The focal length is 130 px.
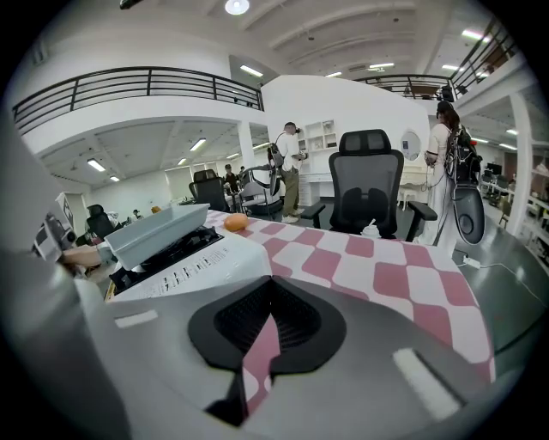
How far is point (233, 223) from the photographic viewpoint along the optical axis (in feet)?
1.502

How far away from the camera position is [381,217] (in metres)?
0.722

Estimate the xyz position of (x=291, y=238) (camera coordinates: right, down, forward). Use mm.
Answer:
(54, 68, 376)

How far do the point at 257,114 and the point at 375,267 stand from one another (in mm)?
4377

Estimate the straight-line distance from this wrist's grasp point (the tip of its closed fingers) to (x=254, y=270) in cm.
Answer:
7.9

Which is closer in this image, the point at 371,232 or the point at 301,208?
the point at 371,232

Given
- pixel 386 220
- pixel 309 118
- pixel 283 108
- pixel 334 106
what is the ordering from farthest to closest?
pixel 283 108 > pixel 309 118 > pixel 334 106 > pixel 386 220

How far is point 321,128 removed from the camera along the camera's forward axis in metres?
2.531

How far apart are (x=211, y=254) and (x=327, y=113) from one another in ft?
11.406

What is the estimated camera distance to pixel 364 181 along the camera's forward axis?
772 mm

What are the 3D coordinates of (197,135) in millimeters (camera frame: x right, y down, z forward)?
(-2419, -2569, 3411)

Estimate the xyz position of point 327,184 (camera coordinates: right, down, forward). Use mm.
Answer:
(1355, -775, 3036)

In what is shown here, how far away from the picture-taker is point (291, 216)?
8.070 feet

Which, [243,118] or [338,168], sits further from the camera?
[243,118]

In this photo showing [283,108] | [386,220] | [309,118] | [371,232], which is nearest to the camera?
[371,232]

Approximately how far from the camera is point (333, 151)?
2.577 metres

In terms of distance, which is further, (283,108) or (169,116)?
(283,108)

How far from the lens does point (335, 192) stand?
0.909 m

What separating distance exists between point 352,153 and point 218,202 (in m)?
1.813

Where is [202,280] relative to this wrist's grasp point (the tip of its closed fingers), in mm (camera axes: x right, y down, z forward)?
(-76, 25, 26)

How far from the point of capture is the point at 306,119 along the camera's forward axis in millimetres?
2694

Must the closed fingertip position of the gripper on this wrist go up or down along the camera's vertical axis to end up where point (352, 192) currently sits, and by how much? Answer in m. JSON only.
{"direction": "up", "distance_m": 0.220}

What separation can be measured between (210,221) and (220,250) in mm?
505

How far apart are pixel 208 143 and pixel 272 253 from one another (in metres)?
5.419

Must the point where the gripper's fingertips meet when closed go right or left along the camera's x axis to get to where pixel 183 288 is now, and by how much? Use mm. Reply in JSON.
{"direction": "left", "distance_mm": 97}

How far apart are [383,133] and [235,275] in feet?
3.520

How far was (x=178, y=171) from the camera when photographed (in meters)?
5.063
